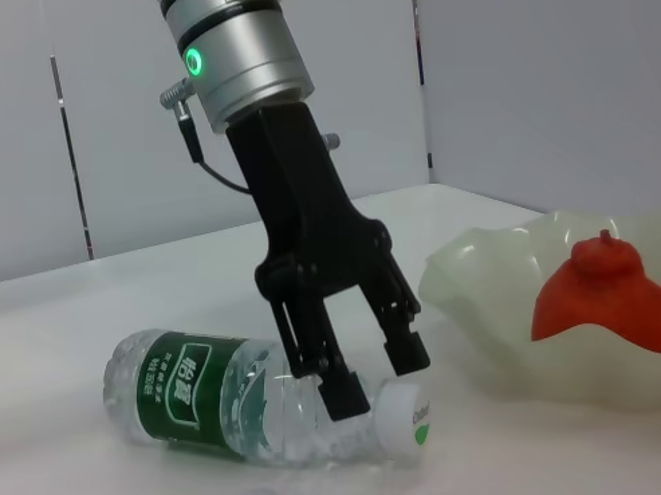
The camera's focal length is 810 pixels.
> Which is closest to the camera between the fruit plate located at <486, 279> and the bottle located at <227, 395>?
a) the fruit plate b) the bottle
b
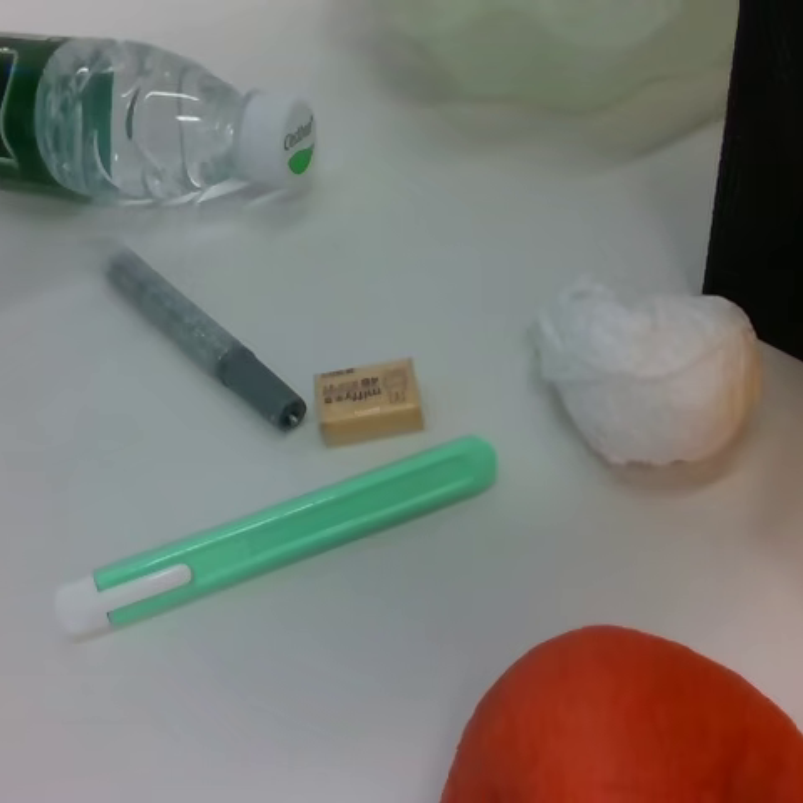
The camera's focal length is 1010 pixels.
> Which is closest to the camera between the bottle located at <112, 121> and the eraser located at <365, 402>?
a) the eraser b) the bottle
a
